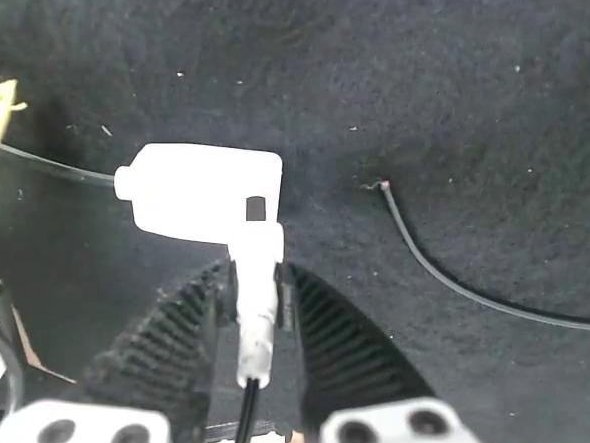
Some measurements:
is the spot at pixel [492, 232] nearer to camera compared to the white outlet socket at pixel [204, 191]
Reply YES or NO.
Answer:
NO.
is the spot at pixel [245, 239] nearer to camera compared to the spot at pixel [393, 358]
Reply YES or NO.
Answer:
NO.
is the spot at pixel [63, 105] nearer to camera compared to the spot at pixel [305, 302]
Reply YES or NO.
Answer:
NO.
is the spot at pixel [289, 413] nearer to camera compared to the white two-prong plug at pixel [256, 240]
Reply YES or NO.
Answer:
NO.
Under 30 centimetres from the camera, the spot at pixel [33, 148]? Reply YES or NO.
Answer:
YES.
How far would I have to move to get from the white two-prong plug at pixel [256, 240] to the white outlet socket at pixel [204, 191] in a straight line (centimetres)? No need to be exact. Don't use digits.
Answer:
Three centimetres.
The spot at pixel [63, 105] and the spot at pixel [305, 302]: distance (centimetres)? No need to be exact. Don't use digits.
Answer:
Ten centimetres.
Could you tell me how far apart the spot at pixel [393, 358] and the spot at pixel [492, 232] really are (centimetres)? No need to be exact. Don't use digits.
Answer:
Ten centimetres.
